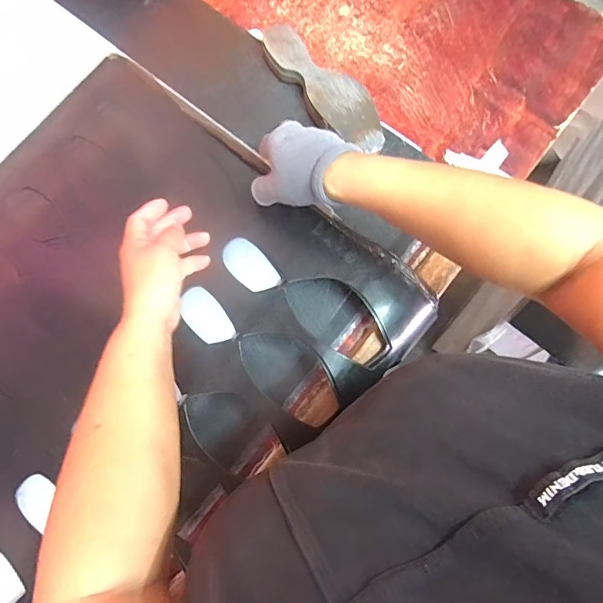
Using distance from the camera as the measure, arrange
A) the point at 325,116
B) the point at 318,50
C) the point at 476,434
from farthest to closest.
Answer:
the point at 318,50, the point at 325,116, the point at 476,434

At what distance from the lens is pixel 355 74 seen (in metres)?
0.54

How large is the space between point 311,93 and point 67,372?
15.56 inches

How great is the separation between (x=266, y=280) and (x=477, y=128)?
317 mm

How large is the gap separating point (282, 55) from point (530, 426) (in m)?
0.48

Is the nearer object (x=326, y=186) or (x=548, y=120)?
(x=326, y=186)

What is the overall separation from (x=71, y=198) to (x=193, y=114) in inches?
6.28

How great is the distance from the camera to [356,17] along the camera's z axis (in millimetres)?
549

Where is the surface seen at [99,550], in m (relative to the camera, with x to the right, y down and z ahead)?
(-0.122, 0.149, 0.261)

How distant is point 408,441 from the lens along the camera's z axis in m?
0.23

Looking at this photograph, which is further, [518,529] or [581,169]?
[581,169]

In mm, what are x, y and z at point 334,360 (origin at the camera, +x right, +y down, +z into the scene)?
(32, 57, 420)

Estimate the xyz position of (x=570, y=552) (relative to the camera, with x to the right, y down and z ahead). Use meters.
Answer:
(0.096, 0.089, 0.154)

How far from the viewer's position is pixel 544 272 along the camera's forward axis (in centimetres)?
29.5

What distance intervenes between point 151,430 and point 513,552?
0.802 ft

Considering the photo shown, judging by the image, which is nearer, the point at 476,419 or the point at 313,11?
the point at 476,419

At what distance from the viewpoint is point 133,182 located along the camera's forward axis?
46.5 centimetres

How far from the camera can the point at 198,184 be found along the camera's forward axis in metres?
0.46

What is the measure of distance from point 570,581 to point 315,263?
335mm

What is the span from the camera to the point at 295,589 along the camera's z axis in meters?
0.19

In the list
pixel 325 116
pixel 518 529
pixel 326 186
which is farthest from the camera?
pixel 325 116

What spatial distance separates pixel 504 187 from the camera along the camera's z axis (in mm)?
303

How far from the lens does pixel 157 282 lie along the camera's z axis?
0.36m
